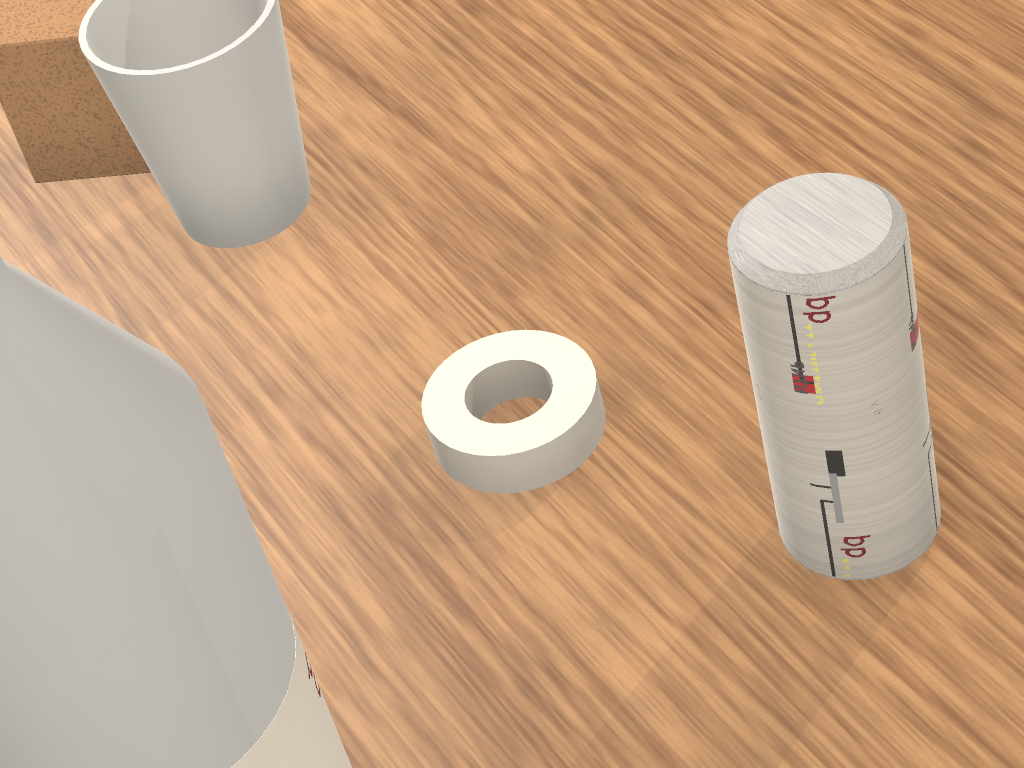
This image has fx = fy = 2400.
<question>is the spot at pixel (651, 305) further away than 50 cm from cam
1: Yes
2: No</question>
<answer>1: Yes</answer>
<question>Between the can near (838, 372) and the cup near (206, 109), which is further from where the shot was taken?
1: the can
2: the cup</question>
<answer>2: the cup</answer>
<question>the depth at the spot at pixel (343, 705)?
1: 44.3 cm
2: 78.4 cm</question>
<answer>2: 78.4 cm</answer>
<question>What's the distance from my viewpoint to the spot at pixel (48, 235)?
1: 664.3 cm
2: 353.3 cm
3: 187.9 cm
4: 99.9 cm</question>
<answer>4: 99.9 cm</answer>
